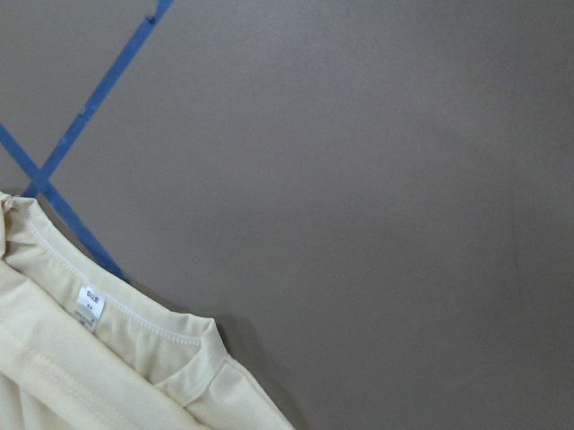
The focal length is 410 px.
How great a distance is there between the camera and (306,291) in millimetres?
211

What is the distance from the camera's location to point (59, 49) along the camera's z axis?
0.901 ft

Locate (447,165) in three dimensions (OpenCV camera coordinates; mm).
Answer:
(74, -22, 191)

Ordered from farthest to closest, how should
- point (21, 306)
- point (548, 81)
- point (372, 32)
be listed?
point (21, 306), point (372, 32), point (548, 81)

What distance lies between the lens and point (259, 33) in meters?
0.23

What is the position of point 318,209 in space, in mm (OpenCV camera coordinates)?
(16, -2, 211)

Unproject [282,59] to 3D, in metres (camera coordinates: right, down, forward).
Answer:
(-0.003, -0.082, 0.221)

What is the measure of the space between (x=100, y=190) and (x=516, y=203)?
9.06 inches

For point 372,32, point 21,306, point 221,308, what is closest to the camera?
point 372,32

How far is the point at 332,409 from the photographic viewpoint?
0.668ft

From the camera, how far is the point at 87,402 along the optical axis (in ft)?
0.77

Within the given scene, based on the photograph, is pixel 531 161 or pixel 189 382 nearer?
pixel 531 161

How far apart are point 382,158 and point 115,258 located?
0.551ft

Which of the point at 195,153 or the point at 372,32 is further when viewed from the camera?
the point at 195,153

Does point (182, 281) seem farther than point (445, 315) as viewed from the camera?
Yes

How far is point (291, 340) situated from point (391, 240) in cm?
7.2

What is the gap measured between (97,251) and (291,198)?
0.13m

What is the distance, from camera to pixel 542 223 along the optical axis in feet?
0.58

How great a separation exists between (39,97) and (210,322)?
19.4cm

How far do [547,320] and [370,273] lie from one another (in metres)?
0.08

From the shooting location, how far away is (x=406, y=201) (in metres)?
0.20

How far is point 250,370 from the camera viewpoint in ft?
0.72

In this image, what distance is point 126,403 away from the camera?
22.8cm
